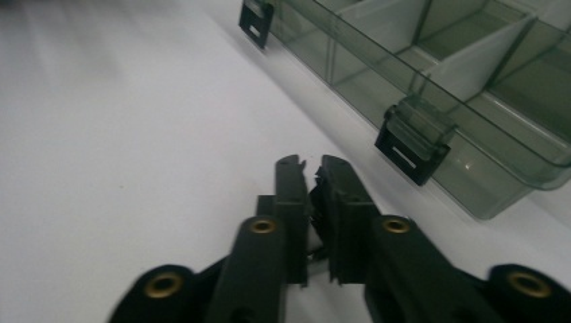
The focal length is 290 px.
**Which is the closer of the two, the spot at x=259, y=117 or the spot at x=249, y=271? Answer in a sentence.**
Looking at the spot at x=259, y=117 and the spot at x=249, y=271, the camera sits closer to the spot at x=249, y=271.

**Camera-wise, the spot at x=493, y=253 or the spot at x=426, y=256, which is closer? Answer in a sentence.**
In the depth comparison of the spot at x=493, y=253 and the spot at x=426, y=256, the closer one is the spot at x=426, y=256.

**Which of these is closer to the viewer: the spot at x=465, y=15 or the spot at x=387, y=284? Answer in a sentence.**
Between the spot at x=465, y=15 and the spot at x=387, y=284, the lens is nearest to the spot at x=387, y=284.

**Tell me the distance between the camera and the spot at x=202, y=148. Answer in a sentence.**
In this image, the depth of the spot at x=202, y=148 is roughly 0.14 m.

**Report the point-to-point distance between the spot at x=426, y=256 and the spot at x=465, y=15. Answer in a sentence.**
As the crow flies, the spot at x=426, y=256 to the spot at x=465, y=15 is 0.13 m.

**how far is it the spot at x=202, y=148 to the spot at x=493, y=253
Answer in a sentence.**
The estimated distance from the spot at x=493, y=253 to the spot at x=202, y=148 is 0.13 m.

